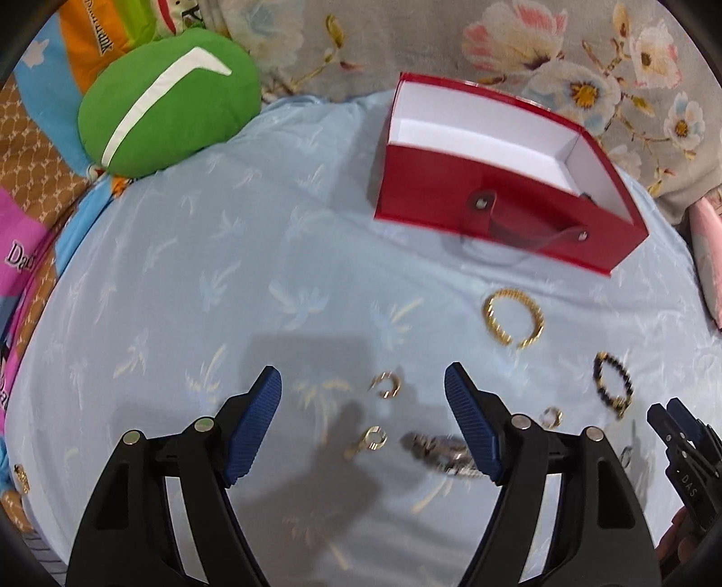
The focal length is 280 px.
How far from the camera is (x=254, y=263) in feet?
0.787

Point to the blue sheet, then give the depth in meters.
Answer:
(225,270), 0.234 meters

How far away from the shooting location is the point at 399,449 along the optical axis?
0.161m

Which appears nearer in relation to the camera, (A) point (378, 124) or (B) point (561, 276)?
(B) point (561, 276)

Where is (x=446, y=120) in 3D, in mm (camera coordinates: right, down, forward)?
(139, -281, 374)

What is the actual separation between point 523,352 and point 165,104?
58.2cm

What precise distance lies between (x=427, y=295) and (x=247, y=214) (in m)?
0.205

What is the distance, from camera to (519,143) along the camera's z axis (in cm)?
36.8

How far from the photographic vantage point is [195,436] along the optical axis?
6.3 cm

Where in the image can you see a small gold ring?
(386,385)

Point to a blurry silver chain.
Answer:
(440,449)

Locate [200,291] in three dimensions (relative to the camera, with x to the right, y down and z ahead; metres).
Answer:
(-0.144, -0.002, 0.221)

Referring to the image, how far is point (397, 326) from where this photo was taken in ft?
0.696

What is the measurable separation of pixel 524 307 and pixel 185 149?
52.9 centimetres

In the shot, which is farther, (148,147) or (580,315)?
(148,147)

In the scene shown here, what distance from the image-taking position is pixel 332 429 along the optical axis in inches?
6.59

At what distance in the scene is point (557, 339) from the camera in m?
0.208

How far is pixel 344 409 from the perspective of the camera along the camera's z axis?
0.575 ft

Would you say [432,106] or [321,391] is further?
[432,106]

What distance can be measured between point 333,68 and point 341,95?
62mm
